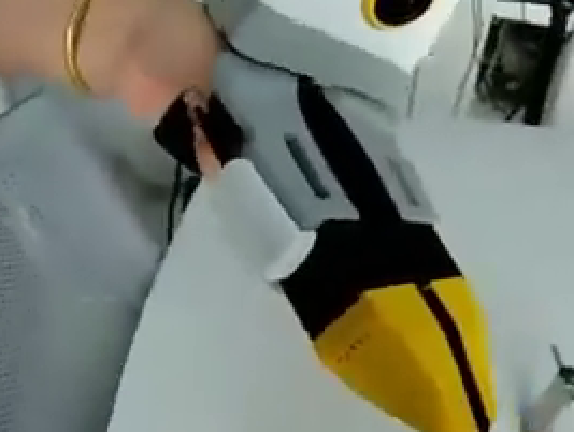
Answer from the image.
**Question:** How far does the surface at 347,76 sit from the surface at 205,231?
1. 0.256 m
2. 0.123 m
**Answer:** 1

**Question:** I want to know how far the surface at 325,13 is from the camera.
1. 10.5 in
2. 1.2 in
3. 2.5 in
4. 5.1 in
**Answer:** 4

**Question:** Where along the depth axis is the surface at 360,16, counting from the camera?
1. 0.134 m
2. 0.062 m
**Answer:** 1

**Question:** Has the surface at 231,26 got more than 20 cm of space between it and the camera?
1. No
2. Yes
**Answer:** 1

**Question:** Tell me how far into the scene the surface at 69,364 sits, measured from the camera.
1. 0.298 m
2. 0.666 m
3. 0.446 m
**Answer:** 1

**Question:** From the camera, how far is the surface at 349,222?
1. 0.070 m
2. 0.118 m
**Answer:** 2

